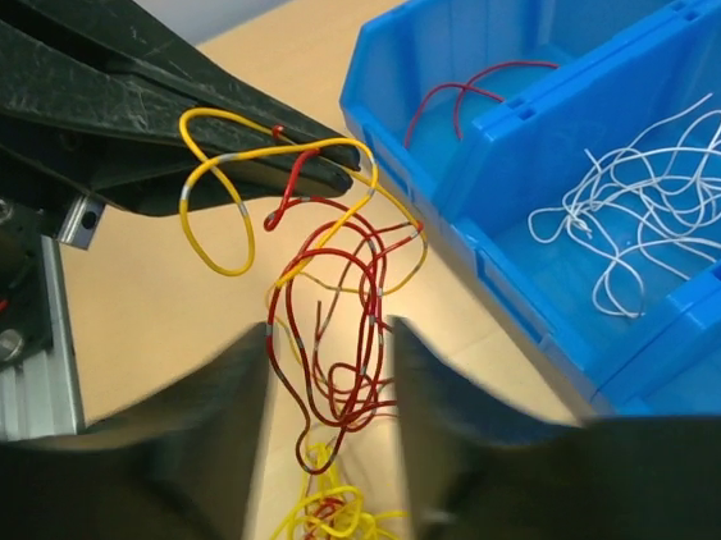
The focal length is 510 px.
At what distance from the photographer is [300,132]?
141 millimetres

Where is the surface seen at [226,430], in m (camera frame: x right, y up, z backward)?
(-0.023, -0.027, -0.086)

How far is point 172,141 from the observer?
0.13m

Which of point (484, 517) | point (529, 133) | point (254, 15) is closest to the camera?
point (484, 517)

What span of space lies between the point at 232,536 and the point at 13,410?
418 millimetres

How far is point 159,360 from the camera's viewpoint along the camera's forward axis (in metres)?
0.41

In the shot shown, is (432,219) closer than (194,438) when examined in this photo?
No

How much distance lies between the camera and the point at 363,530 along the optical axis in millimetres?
313

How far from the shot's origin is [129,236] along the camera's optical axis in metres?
0.48

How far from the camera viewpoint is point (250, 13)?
2.199 feet

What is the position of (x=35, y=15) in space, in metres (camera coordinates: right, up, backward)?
(-0.076, 0.059, -0.114)

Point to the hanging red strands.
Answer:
(369, 319)

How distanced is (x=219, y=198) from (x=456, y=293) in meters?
0.25

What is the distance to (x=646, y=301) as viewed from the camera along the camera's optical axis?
1.150ft

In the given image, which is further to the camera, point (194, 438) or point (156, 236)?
point (156, 236)

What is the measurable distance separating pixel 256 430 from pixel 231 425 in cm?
2.6

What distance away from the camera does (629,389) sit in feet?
0.87

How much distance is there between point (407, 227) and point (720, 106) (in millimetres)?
245
